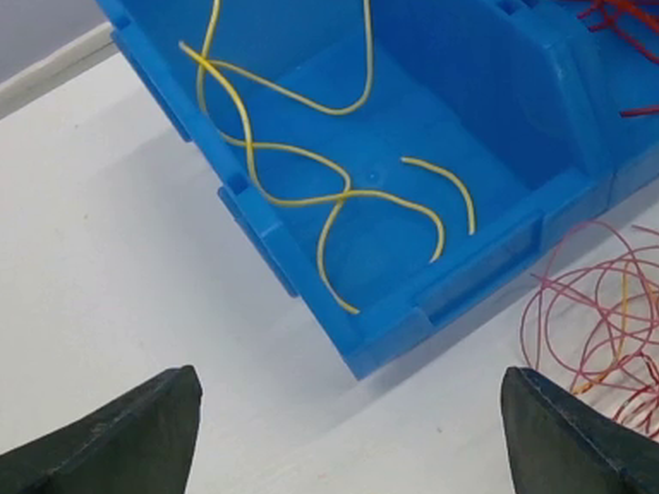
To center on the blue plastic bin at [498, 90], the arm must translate right.
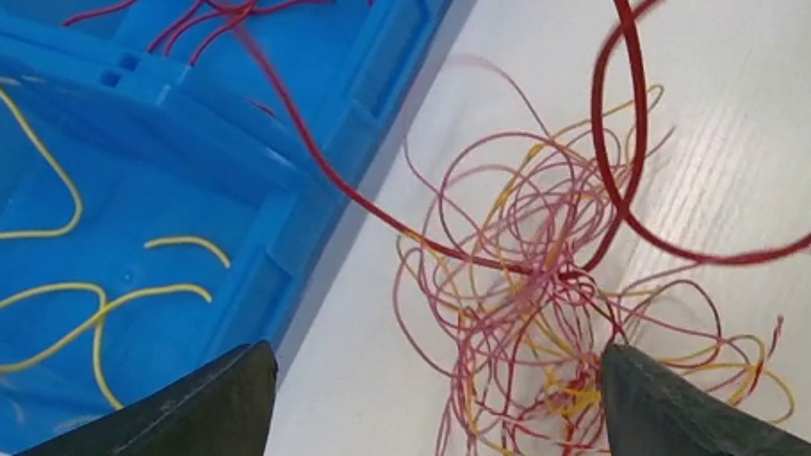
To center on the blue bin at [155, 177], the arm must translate left.
